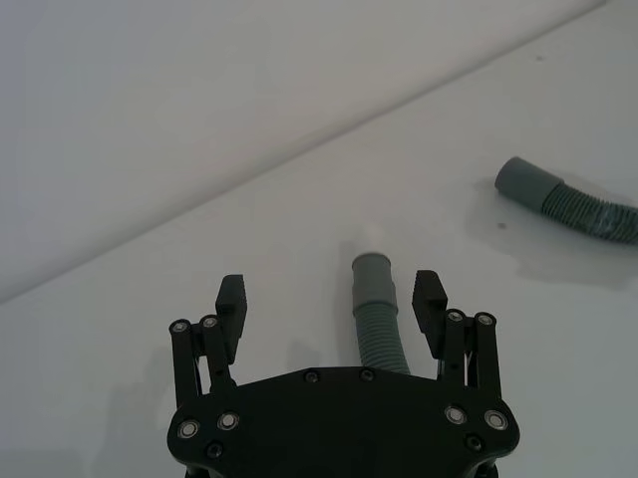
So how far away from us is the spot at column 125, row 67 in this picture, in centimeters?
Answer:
25.3
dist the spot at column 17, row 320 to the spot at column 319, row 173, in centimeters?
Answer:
24.1
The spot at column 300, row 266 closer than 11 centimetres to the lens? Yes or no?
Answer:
no
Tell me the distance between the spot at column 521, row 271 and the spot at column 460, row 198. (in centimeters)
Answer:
7.8
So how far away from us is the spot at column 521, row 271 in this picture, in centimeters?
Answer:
26.5
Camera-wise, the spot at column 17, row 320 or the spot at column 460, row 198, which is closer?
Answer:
spot at column 17, row 320
